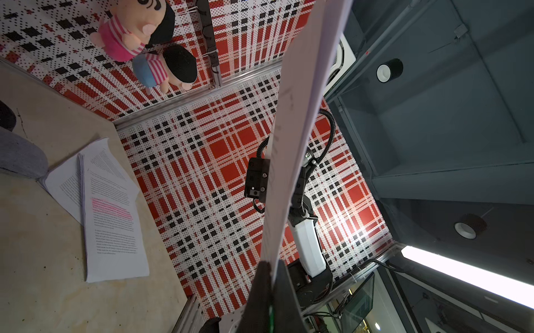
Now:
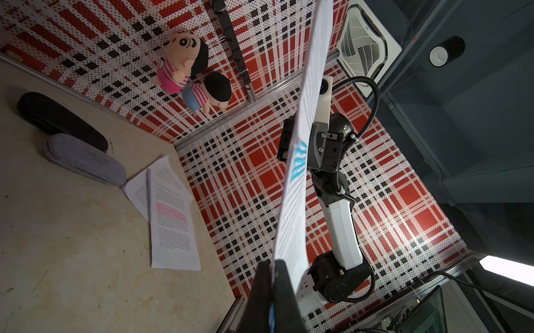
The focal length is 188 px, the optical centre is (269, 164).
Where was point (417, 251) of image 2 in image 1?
[357, 243]
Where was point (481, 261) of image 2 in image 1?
[402, 250]
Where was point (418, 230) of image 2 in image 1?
[360, 225]
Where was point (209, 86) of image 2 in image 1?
[171, 62]
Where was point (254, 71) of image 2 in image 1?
[224, 54]
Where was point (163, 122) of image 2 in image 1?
[100, 94]
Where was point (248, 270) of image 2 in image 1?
[202, 267]
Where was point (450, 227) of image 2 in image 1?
[382, 222]
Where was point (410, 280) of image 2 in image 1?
[350, 267]
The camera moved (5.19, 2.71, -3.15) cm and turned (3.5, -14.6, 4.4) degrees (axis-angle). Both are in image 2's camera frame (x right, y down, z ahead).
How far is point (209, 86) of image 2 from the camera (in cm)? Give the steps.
Same point in image 1: (171, 62)
Lens distortion: small, but non-square pixels can throw off triangulation
Depth by eye ≈ 67.0 cm
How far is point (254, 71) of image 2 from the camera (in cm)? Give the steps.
Same point in image 1: (224, 54)
Lens distortion: small, but non-square pixels can throw off triangulation
Depth by eye ≈ 81.5 cm
